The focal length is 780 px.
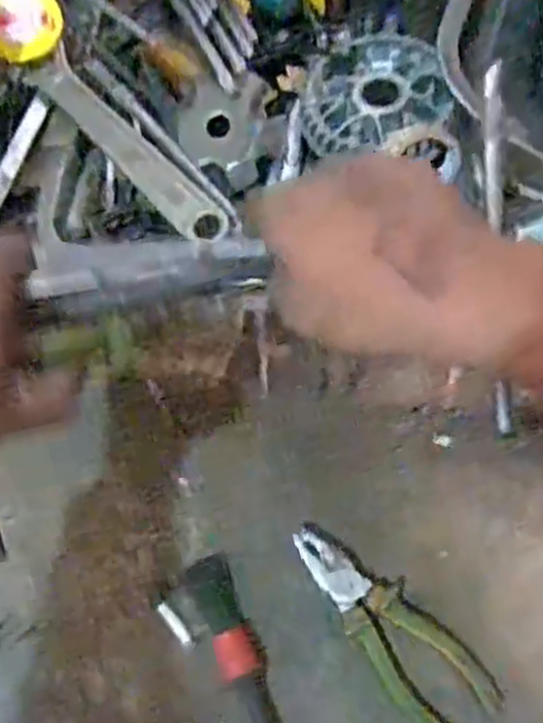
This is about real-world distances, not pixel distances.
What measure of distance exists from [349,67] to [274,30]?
0.209 feet

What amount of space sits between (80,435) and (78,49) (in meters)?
0.257

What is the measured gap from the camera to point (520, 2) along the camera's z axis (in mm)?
503

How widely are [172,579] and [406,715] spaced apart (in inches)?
7.01

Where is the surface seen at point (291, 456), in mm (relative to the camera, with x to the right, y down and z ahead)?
(14, 69, 556)

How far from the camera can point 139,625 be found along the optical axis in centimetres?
51.7

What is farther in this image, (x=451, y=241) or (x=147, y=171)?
(x=147, y=171)

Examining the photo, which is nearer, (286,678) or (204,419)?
(286,678)

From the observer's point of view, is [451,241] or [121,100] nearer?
[451,241]

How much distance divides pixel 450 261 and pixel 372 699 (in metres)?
0.328

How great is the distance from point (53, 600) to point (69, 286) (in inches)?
10.08

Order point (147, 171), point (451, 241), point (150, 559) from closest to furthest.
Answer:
point (451, 241), point (147, 171), point (150, 559)

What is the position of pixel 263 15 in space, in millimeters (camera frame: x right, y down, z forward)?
(-6, -231, 552)

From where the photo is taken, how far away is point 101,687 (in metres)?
0.504

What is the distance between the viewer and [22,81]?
0.524 meters

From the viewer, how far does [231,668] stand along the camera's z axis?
0.506 metres

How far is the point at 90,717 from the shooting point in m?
0.497

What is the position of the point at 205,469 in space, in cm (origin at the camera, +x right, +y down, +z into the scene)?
(-4.7, 7.8, 55.6)

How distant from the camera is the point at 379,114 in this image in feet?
1.604

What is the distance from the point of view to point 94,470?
1.806 ft

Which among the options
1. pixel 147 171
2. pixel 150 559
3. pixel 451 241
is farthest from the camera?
pixel 150 559

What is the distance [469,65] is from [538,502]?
0.294 m

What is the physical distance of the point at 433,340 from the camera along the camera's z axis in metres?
0.283
